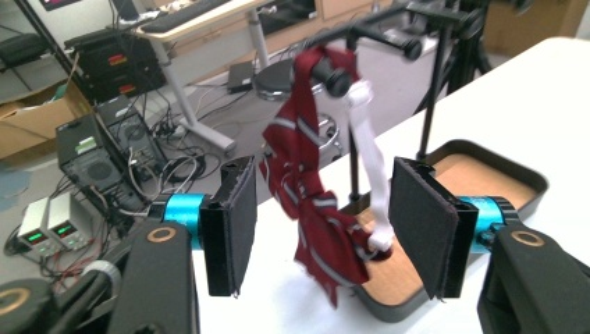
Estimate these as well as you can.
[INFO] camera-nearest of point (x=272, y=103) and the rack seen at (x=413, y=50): The rack seen at (x=413, y=50).
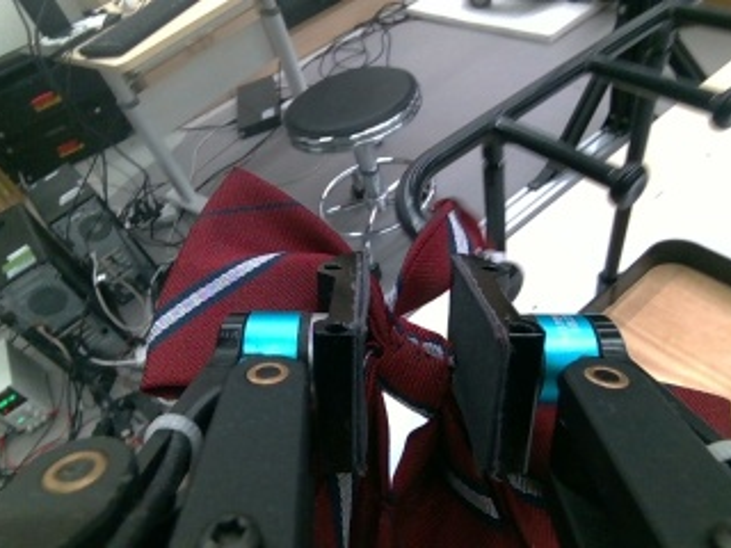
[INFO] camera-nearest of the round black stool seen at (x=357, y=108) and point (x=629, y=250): Point (x=629, y=250).
